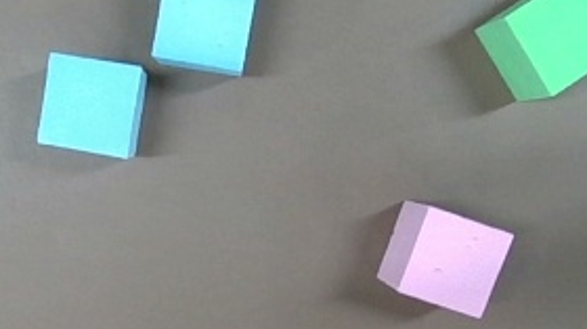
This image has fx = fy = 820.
If you cropped rows off the bottom of the photo one at a time, which of the pink block at column 443, row 256 or the light blue block at column 206, row 5 would disappear first? Answer in JSON.
Answer: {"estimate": "the pink block"}
Would turning the camera left reduce the error in centring the pink block at column 443, row 256? Answer in JSON.
Answer: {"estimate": "no"}
Would it be a mistake to describe the pink block at column 443, row 256 as being to the left of the green block at column 560, row 30 in this photo? Answer in JSON.
Answer: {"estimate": "no"}
If the green block at column 560, row 30 were pushed sideways until it fit snugly against the light blue block at column 206, row 5, which way would it travel in the photo, left or right? Answer in JSON.
Answer: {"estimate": "left"}
